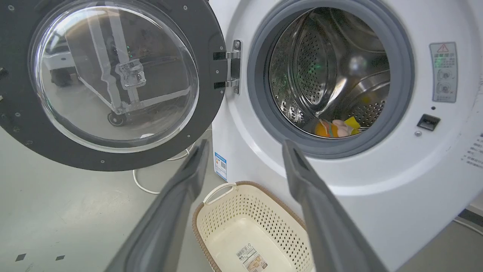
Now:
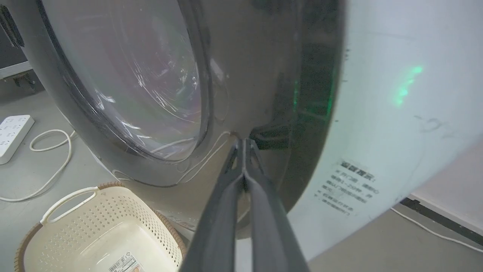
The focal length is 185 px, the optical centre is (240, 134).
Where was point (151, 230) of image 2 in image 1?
[265, 228]
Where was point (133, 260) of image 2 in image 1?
[254, 250]
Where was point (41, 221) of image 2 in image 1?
[204, 202]
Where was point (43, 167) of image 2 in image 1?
[173, 173]
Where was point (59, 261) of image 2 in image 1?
[203, 239]
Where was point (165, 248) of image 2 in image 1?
[279, 244]
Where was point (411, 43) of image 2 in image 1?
out of view
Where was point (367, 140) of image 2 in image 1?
out of view
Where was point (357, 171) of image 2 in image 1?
out of view
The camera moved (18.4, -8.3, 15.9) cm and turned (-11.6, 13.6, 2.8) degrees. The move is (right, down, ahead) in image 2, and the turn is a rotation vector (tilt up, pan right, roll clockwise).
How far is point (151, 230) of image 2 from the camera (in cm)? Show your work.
In image 1: (265, 228)
Lens distortion: small
Without the rotation = (265, 228) rotated by (11.6, -13.6, -2.8) degrees = (224, 184)
Disparity in x = 224 - 151 = 73 px
Pixels from centre = 224 - 240 = -16 px
Depth = (focal length · move right - pixels from centre · move ahead) / disparity = (185 · 18.4 - (-16) · 15.9) / 73 = (3404 - (-254.4)) / 73 = 3658.4 / 73 = 50.1 cm
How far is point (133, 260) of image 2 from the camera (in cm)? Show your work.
In image 1: (254, 250)
Lens distortion: small
Without the rotation = (254, 250) rotated by (11.6, -13.6, -2.8) degrees = (215, 204)
Disparity in x = 215 - 133 = 82 px
Pixels from centre = 215 - 240 = -25 px
Depth = (focal length · move right - pixels from centre · move ahead) / disparity = (185 · 18.4 - (-25) · 15.9) / 82 = (3404 - (-397.5)) / 82 = 3801.5 / 82 = 46.4 cm
